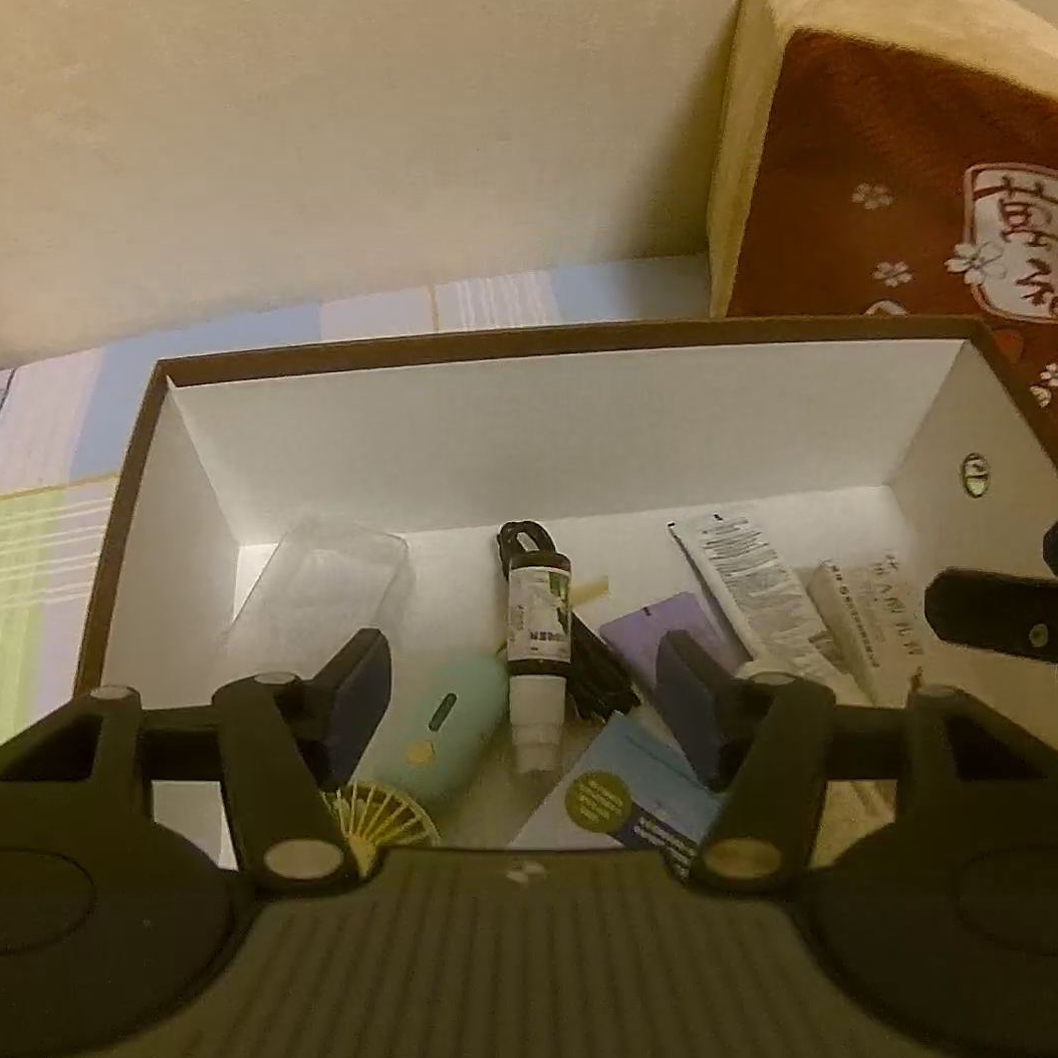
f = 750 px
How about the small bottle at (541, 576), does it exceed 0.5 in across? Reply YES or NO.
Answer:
YES.
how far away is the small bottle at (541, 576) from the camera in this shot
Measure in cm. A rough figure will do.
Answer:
Around 28 cm.
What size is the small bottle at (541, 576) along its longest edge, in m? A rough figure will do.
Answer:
Around 0.09 m.
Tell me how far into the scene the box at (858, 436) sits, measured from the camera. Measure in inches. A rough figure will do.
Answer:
Around 13 in.
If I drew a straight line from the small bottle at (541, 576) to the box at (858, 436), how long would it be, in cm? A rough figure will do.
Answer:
Around 17 cm.
